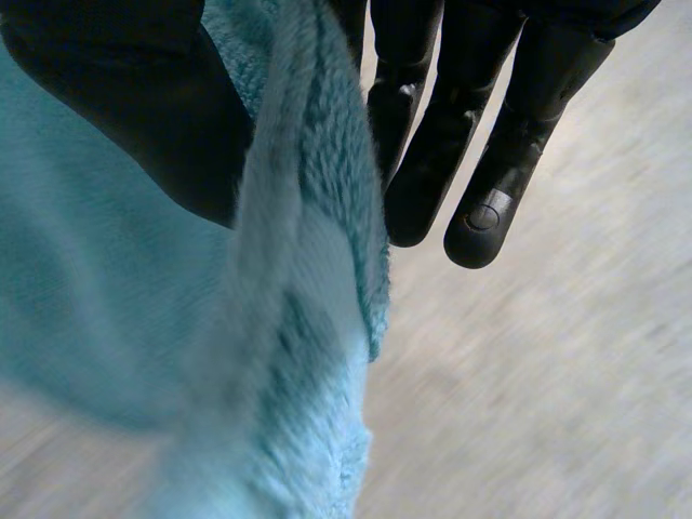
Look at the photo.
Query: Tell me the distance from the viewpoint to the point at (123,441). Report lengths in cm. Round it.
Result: Close to 53 cm.
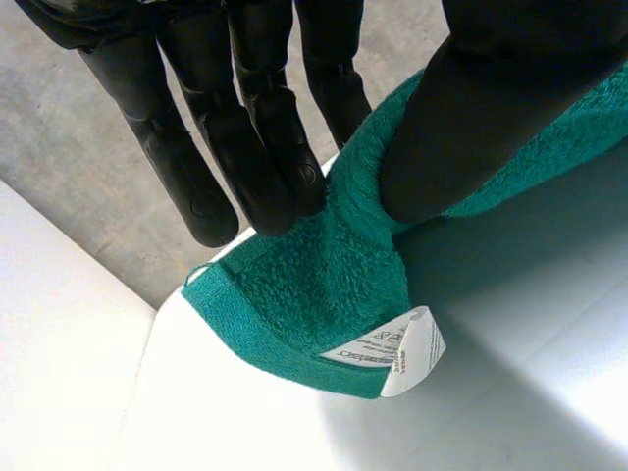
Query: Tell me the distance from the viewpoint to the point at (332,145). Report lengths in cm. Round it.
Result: Close to 69 cm.
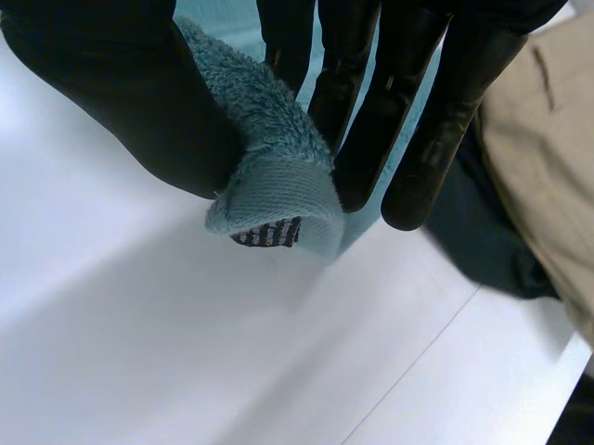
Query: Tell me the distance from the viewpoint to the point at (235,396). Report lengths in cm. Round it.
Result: Close to 21 cm.
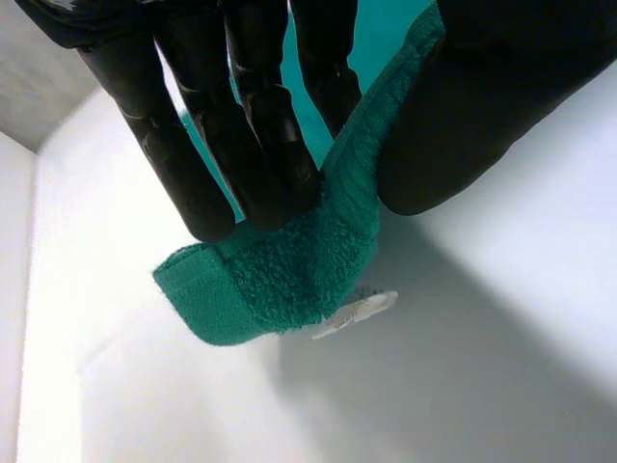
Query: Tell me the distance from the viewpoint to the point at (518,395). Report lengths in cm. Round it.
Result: Close to 15 cm.
